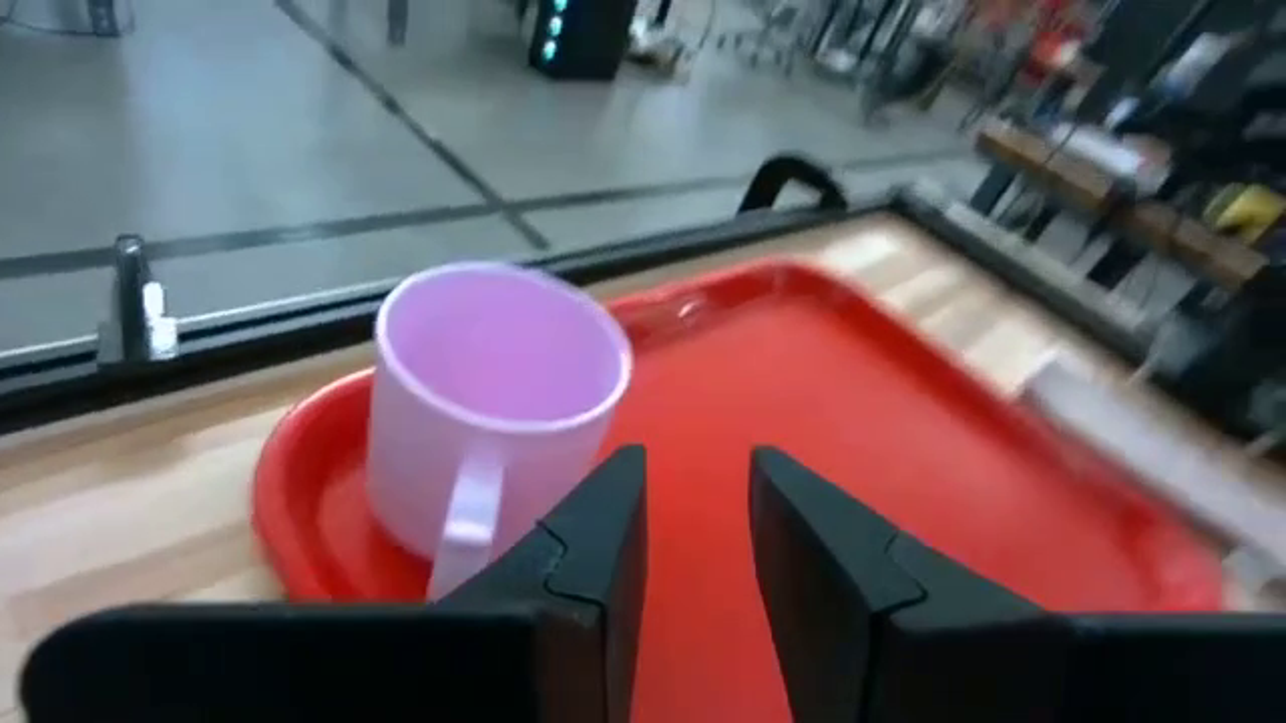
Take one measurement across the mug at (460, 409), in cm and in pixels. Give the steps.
Physical size: about 11.5 cm
Opposite edges: (368, 496), (586, 294)
Size in pixels = sqrt((586 - 368)^2 + (496 - 294)^2) = 297 px
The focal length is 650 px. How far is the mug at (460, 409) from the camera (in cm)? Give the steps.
Distance from the camera = focal length * physical size / size in pixels = 650 * 11.5 / 297 = 25.2 cm
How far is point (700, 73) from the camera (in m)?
4.74
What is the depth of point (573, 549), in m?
0.07
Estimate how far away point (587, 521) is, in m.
0.08
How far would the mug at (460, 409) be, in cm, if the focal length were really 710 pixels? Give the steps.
Distance from the camera = focal length * physical size / size in pixels = 710 * 11.5 / 297 = 27.5 cm
